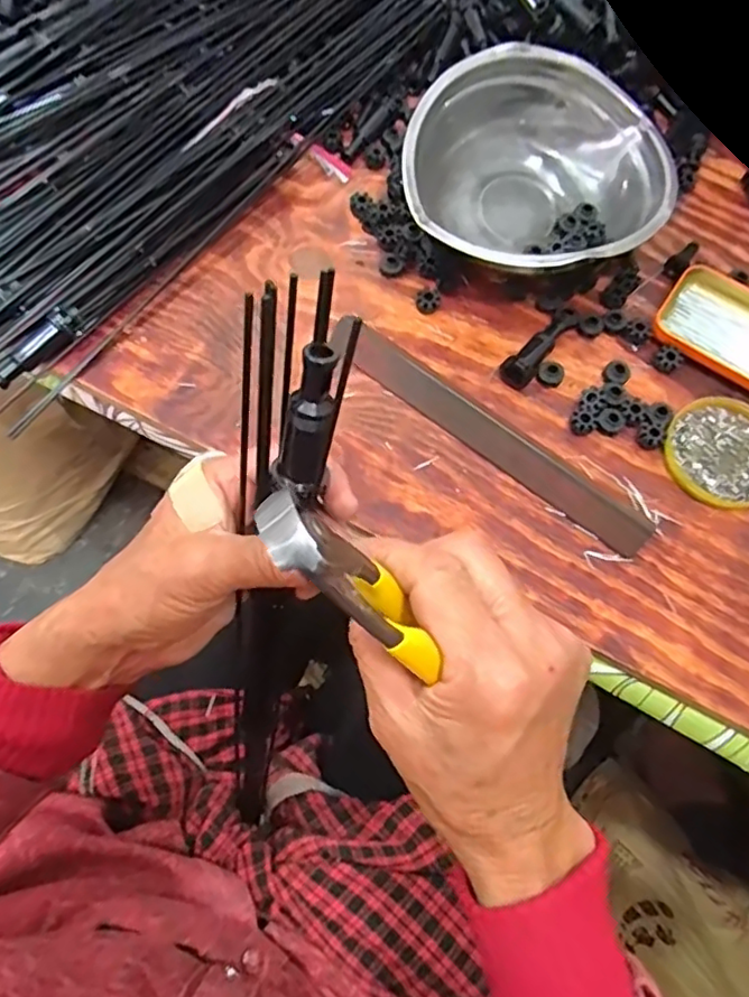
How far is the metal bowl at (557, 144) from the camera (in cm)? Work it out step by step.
Edge pixels: (402, 161), (674, 163)
True size ≈ 21.0 cm
Apparent size = √((674 − 402)² + (163 − 161)²) = 272 px
Focal length ≈ 660 px
Distance = focal length × true size ÷ apparent size = 660 × 21.0 ÷ 272 = 51.0 cm
